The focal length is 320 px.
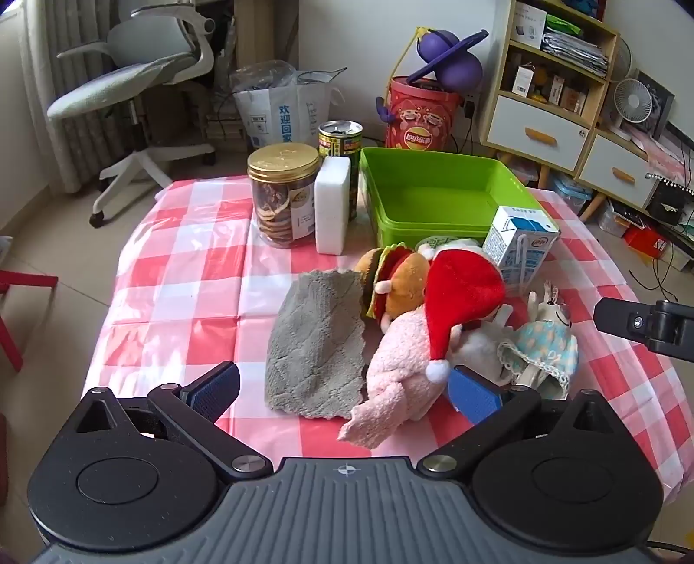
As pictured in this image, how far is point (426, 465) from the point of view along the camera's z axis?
59 mm

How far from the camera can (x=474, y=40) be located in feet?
2.399

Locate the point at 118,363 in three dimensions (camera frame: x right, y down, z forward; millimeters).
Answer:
(-247, 76, 283)

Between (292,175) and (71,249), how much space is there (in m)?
1.077

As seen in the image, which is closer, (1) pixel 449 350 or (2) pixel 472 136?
(1) pixel 449 350

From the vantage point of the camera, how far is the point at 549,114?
2.704ft

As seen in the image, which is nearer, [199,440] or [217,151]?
[199,440]

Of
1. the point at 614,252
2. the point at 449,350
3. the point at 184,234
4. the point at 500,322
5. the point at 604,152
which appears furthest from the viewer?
the point at 614,252

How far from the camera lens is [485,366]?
262 millimetres

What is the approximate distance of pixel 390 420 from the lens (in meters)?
0.219

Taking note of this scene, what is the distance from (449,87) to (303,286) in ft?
3.424

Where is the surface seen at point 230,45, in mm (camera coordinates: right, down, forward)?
(-430, -926, 891)

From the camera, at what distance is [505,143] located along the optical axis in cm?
96.7

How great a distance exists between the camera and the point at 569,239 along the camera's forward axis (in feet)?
1.543

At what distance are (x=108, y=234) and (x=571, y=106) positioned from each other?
69.50 inches

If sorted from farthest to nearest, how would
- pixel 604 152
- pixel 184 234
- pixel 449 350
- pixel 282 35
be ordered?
pixel 282 35 → pixel 604 152 → pixel 184 234 → pixel 449 350

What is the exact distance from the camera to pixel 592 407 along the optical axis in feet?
0.241

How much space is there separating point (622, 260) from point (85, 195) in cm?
236.0

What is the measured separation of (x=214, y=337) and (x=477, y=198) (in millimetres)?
465

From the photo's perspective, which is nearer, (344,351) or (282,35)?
(344,351)

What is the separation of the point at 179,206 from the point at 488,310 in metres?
0.471

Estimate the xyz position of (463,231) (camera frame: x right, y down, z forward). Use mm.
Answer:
(130, -69, 341)

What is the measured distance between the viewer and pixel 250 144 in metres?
1.162
